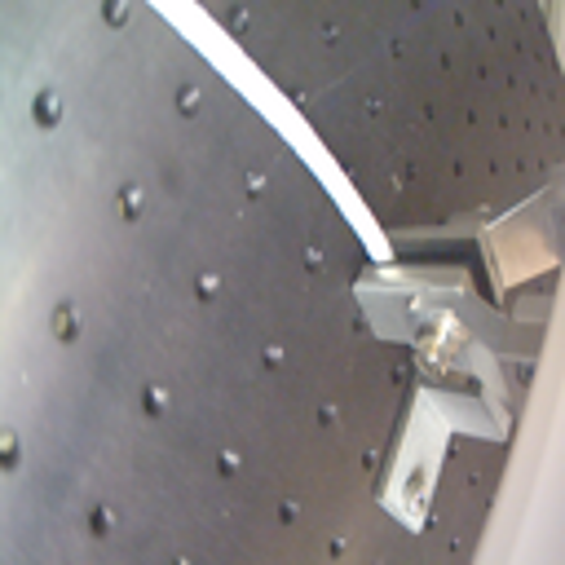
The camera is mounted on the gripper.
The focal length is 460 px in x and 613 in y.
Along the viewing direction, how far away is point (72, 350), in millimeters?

It's roughly 92 mm from the lens.

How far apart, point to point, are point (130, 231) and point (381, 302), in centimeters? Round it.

Roughly 7 cm.

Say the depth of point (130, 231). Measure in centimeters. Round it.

10 cm, roughly.

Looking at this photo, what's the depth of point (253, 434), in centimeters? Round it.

Somewhere near 12 cm.

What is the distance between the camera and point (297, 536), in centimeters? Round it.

13 cm, roughly.

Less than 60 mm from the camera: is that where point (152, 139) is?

no

